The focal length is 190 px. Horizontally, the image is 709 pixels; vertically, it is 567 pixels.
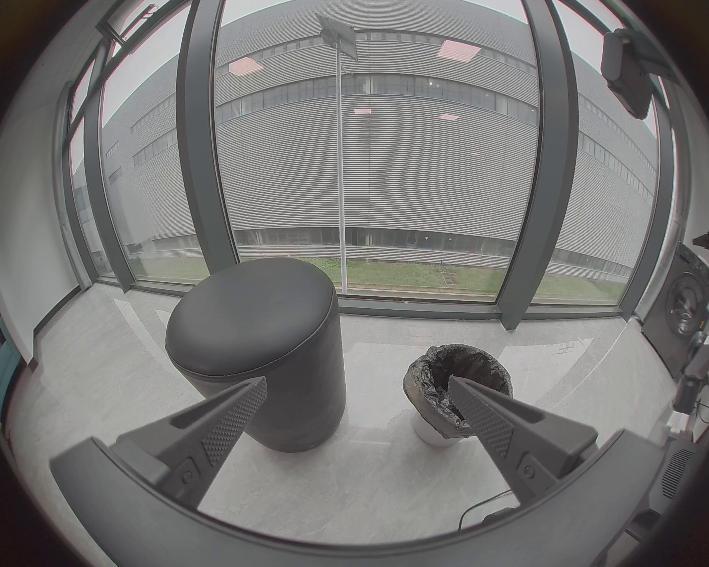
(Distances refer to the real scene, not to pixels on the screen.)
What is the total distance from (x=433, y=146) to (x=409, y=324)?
29.86 inches

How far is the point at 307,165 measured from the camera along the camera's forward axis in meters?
0.692

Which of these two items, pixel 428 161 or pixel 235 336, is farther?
pixel 428 161

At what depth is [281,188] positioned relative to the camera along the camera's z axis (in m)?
0.750

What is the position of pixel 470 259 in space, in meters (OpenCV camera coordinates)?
(0.533, -0.112, 0.809)

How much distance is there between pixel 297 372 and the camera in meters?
0.255

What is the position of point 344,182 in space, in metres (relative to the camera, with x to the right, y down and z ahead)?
(-0.040, -0.401, 0.713)

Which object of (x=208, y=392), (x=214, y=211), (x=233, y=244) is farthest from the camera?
(x=233, y=244)

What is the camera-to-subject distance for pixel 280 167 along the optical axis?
0.702m

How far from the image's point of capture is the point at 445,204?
70.5cm

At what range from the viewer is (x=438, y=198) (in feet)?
2.291

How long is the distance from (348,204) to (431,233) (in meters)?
0.368

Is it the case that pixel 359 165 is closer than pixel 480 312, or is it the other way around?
pixel 359 165

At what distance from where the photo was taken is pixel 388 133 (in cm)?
59.9

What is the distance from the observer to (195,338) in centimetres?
23.3

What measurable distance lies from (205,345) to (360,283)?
768mm

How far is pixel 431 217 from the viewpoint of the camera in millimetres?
742

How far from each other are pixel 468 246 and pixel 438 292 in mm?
269

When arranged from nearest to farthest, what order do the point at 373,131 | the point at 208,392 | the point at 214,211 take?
1. the point at 208,392
2. the point at 373,131
3. the point at 214,211

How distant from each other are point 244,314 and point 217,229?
74.9 cm

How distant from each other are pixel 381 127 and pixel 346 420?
1003 mm

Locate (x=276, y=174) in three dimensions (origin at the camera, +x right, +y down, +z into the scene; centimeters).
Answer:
(-33.1, -46.1, 71.9)

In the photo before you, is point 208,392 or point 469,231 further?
point 469,231
